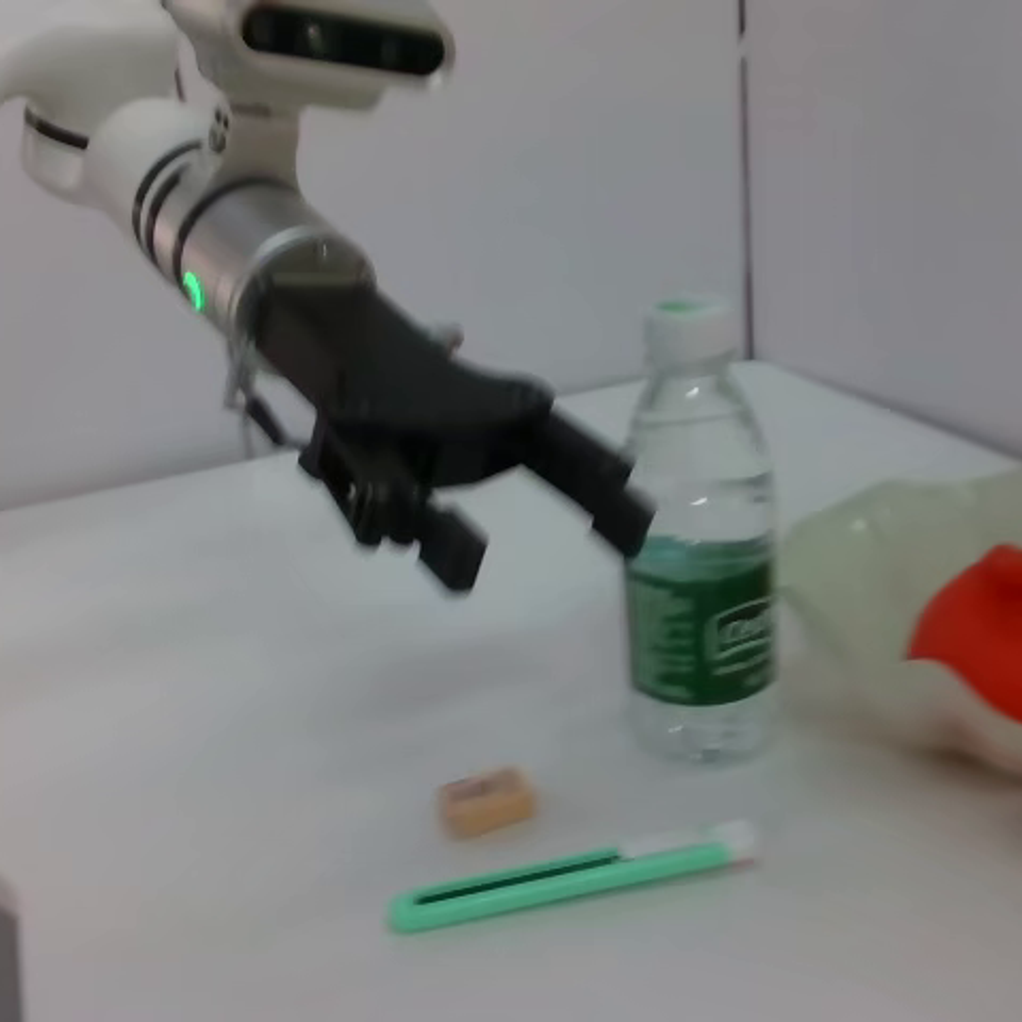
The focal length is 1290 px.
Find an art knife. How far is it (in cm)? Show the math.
Pixel: (573, 878)
Edge pixels: (389, 916), (754, 841)
Span in pixels = sqrt((754 - 389)**2 + (916 - 841)**2) = 373 px
Physical span ~ 12.9 cm
Distance = focal length * physical span / span in pixels = 1290 * 12.9 / 373 = 44.6 cm
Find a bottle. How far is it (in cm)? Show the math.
Pixel: (701, 567)
Edge pixels: (699, 303), (699, 761)
Span in pixels = 761 - 303 = 458 px
Physical span ~ 17.8 cm
Distance = focal length * physical span / span in pixels = 1290 * 17.8 / 458 = 50.1 cm
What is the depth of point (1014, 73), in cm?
73.2
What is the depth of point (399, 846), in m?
0.475
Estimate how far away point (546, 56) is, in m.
0.907
